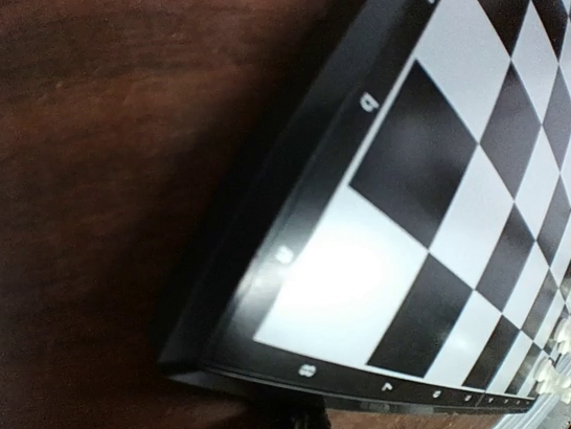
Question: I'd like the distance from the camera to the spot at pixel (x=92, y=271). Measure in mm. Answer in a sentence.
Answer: The camera sees the spot at pixel (x=92, y=271) at a depth of 61 mm.

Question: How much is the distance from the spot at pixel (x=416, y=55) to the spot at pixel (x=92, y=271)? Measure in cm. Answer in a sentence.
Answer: Taking depth into account, the spot at pixel (x=416, y=55) and the spot at pixel (x=92, y=271) are 8.0 cm apart.

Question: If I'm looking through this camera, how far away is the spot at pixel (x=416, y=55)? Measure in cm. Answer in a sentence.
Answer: The camera sees the spot at pixel (x=416, y=55) at a depth of 6.8 cm.

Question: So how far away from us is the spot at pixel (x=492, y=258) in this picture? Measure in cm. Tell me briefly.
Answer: The depth of the spot at pixel (x=492, y=258) is 10.2 cm.

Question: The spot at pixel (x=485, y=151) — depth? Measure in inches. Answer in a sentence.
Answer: The camera sees the spot at pixel (x=485, y=151) at a depth of 3.4 in.

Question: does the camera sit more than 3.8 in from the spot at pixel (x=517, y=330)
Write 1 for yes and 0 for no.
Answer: 1

